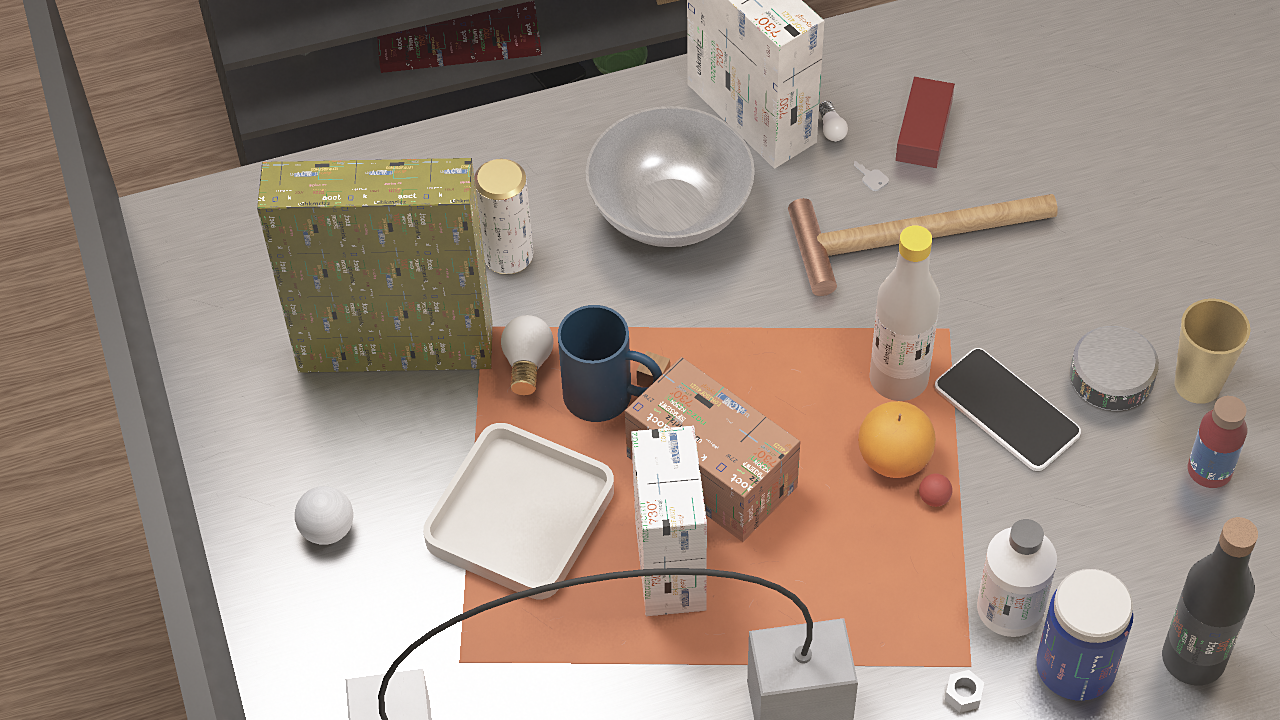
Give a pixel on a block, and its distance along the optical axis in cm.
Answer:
(925,122), 256.2 cm

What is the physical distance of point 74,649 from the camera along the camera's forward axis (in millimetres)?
3153

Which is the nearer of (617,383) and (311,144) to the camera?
(617,383)

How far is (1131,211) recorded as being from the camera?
2.527 metres

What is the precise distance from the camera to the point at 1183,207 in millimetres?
2529

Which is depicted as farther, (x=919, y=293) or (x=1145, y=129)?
(x=1145, y=129)

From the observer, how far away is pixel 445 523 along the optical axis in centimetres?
232.3

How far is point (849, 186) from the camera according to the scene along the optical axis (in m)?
2.554

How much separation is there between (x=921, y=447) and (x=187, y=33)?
187.2cm

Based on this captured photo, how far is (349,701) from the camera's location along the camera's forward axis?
2143 mm

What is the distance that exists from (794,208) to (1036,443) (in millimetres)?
368

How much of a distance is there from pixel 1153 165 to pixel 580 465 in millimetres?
720

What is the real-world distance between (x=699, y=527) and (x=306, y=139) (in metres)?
1.662

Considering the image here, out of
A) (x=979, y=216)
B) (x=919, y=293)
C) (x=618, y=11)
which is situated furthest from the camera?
(x=618, y=11)

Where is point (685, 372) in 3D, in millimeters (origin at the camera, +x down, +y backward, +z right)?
(12, -2319, 44)

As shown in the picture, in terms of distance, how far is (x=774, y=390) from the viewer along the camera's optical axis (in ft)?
7.895

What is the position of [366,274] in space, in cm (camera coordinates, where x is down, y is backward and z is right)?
(-8.2, -229.3, -26.4)

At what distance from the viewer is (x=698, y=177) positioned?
8.390 ft
